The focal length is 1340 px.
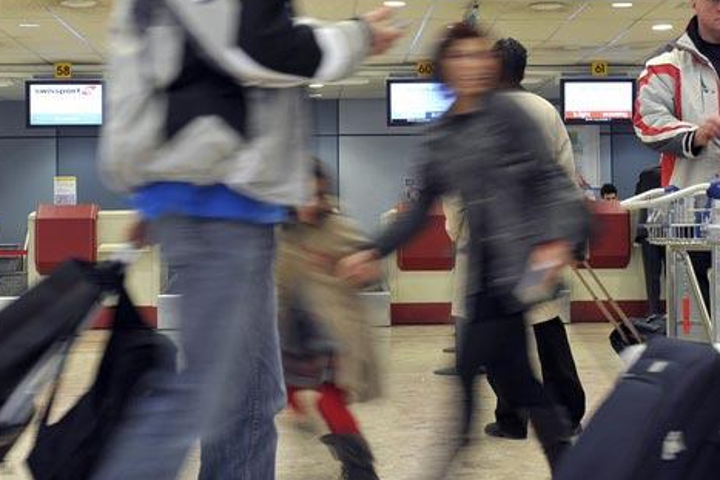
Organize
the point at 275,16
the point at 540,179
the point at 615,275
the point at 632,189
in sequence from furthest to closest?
1. the point at 632,189
2. the point at 615,275
3. the point at 540,179
4. the point at 275,16

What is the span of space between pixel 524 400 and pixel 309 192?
1332mm

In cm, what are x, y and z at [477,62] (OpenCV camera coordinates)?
(31, -47, 355)

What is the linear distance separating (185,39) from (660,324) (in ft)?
14.1

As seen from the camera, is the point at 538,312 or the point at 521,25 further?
the point at 521,25

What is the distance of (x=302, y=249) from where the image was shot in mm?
4149

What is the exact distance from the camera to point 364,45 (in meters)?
2.41

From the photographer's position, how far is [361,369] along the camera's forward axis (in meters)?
4.10

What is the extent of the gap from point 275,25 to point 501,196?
1.35 metres

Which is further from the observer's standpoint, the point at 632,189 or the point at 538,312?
the point at 632,189

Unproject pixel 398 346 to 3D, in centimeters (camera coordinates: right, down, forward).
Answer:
(27, 74, 936)

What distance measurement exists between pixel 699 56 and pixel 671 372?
1.95 meters

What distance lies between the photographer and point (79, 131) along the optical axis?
67.6 feet

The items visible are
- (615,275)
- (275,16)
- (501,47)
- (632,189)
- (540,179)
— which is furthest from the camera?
(632,189)

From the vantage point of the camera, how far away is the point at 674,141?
4.42 meters

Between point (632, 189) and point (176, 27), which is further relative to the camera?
point (632, 189)

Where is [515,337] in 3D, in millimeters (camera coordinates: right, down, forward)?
(424, 263, 3643)

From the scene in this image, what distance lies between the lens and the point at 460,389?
358cm

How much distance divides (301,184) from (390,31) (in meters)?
0.33

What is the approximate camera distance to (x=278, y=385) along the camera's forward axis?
8.49 feet

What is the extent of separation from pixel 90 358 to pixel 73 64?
9.56 meters

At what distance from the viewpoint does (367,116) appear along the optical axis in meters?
20.1

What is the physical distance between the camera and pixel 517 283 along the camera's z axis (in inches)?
136
